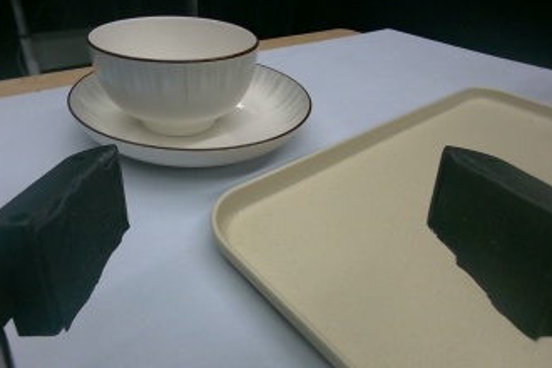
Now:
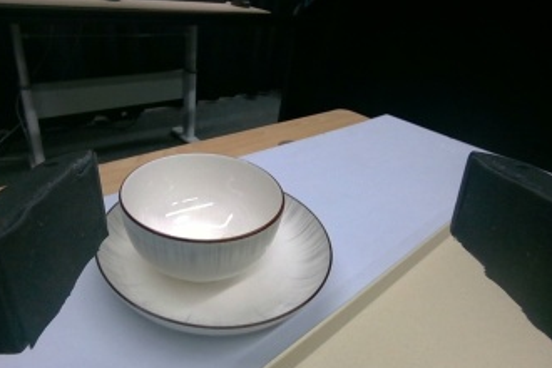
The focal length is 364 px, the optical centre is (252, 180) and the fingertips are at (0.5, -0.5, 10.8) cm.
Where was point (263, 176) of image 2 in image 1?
[239, 31]
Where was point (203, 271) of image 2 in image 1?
[172, 104]
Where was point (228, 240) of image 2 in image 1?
[194, 61]
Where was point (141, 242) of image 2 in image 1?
[107, 72]
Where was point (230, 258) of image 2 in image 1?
[197, 86]
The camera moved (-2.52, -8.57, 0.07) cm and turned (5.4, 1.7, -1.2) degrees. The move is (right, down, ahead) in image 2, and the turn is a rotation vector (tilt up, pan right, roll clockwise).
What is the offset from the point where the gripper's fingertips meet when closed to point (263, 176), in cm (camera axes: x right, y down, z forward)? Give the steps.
In image 1: (239, 31)
Lens distortion: small
With the camera's turn undone = (239, 31) rotated by (-5.4, -1.7, 1.2) degrees = (231, 69)
Disparity in y = 69 - 176 = -107 px
Pixels from centre = 69 - 180 = -111 px
Depth = (focal length * move down - pixels from centre * move ahead) / disparity = (364 * (-8.57) - (-111) * 0.07) / (-107) = (-3119.48 - (-7.77)) / (-107) = -3111.71 / (-107) = 29.1 cm
Right of the camera = (x - centre x) * depth / focal length = (263 - 252) * 29.1 / 364 = 0.9 cm
Down from the camera = (y - centre y) * depth / focal length = (176 - 180) * 29.1 / 364 = -0.3 cm
Offset = (right, down, depth) - fingertips = (0.9, -0.3, 29.1) - (0.5, -0.5, 10.8) = (0.4, 0.2, 18.3) cm
If I closed now, would that point be between the fingertips? no
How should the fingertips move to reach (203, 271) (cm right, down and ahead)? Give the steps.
In image 1: (172, 104)
Lens distortion: small
With the camera's turn undone = (172, 104) rotated by (-5.4, -1.7, 1.2) degrees = (163, 137)
Disparity in y = 137 - 271 = -134 px
Pixels from centre = 137 - 180 = -43 px
Depth = (focal length * move down - pixels from centre * move ahead) / disparity = (364 * (-8.57) - (-43) * 0.07) / (-134) = (-3119.48 - (-3.01)) / (-134) = -3116.47 / (-134) = 23.3 cm
Right of the camera = (x - centre x) * depth / focal length = (203 - 252) * 23.3 / 364 = -3.1 cm
Down from the camera = (y - centre y) * depth / focal length = (271 - 180) * 23.3 / 364 = 5.8 cm
Offset = (right, down, depth) - fingertips = (-3.1, 5.8, 23.3) - (0.5, -0.5, 10.8) = (-3.6, 6.3, 12.5) cm
If I closed now, would that point be between the fingertips? no
